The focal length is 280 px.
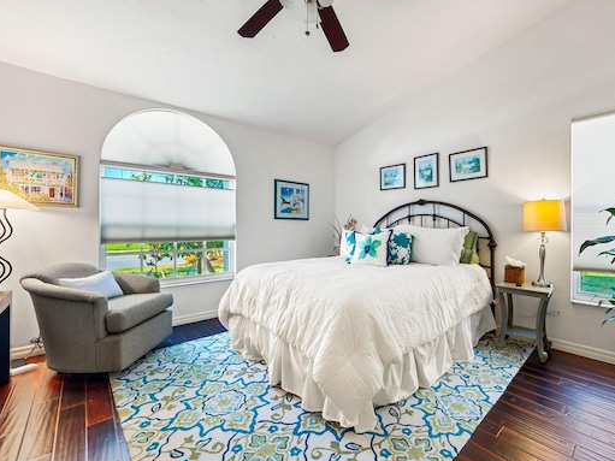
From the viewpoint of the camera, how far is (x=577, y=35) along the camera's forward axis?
230 cm

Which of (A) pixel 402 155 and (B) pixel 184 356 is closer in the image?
(B) pixel 184 356

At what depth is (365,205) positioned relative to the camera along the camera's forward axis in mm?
4329

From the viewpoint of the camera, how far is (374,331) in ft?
5.14

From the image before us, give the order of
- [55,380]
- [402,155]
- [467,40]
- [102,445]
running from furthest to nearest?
[402,155] → [467,40] → [55,380] → [102,445]

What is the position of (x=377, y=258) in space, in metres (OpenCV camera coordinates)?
(0.75, 0.29, 2.82)

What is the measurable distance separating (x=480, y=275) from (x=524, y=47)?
241cm

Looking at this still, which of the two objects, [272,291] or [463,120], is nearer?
[272,291]

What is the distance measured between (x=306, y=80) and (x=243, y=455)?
131 inches

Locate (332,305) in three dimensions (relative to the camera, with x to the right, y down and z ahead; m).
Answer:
(0.17, 0.45, 1.65)

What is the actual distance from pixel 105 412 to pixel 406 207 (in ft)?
11.7

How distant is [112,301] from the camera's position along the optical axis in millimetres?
2584

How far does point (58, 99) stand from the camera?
2.85 meters

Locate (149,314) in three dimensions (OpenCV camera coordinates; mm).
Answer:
(-1328, 724, 2546)

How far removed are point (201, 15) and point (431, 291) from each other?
284 cm

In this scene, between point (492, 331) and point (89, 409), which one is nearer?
point (89, 409)

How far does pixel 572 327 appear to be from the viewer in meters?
2.36

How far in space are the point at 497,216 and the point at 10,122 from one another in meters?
4.76

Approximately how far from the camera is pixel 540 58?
253 centimetres

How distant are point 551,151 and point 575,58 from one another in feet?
2.79

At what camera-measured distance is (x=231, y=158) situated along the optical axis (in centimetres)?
383

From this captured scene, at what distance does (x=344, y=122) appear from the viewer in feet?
13.5

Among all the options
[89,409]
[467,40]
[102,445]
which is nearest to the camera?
[102,445]
